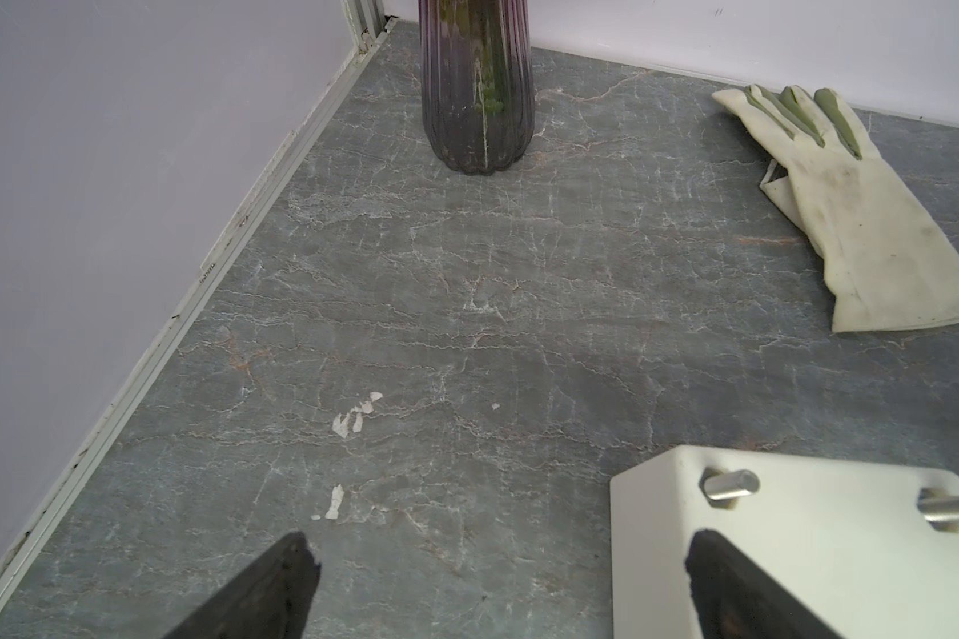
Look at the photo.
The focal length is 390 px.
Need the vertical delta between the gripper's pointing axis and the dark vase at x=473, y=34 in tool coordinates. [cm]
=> Up: 14.6 cm.
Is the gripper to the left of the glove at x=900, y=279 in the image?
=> Yes.
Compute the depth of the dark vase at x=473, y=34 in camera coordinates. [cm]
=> 28.0 cm.
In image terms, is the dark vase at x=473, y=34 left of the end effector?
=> Yes.
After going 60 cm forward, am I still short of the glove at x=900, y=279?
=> No.
